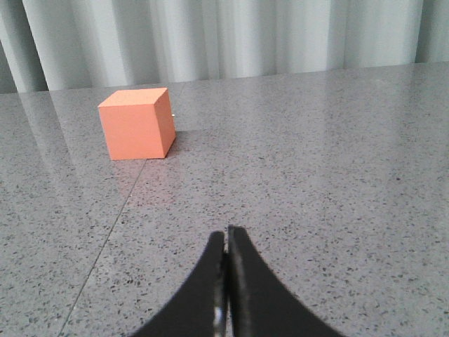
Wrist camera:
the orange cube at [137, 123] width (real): 8.4 cm
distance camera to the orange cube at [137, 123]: 36.3 cm
